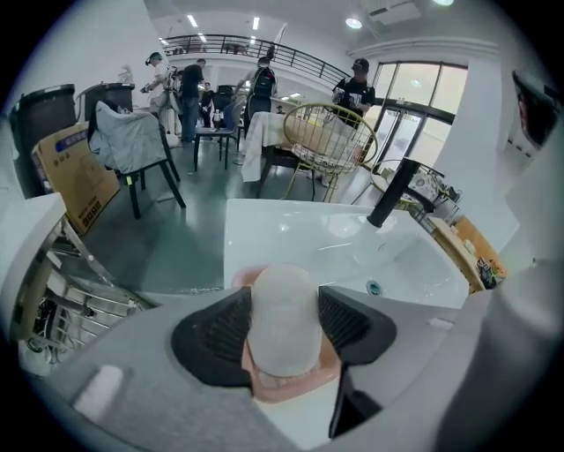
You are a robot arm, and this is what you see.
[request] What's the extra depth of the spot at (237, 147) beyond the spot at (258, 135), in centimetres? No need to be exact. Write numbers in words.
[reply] One hundred forty-two centimetres
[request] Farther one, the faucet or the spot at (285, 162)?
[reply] The spot at (285, 162)
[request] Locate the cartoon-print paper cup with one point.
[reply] Cartoon-print paper cup not visible
